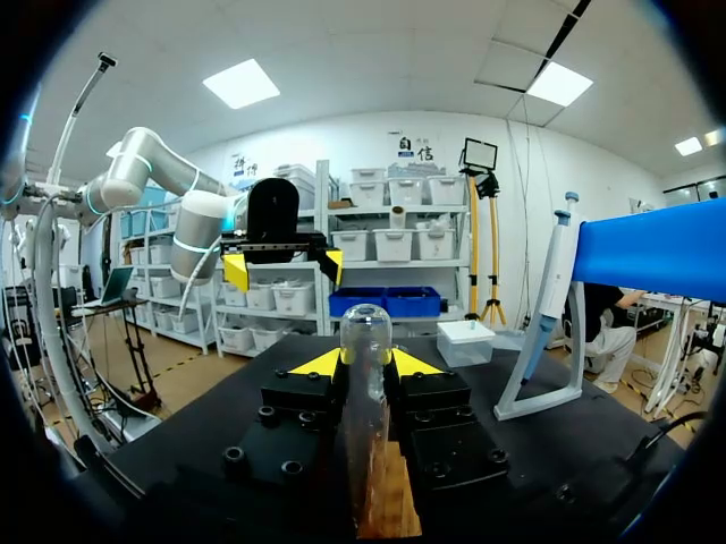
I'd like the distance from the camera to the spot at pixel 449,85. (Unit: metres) 1.725 metres
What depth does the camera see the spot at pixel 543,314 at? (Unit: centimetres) 20.4 centimetres
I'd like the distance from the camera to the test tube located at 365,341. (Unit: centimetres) 9.9 centimetres
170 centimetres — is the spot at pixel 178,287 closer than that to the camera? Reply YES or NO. NO
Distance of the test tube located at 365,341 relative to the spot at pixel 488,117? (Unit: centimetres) 304.2 centimetres
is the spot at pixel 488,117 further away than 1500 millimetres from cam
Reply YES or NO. YES
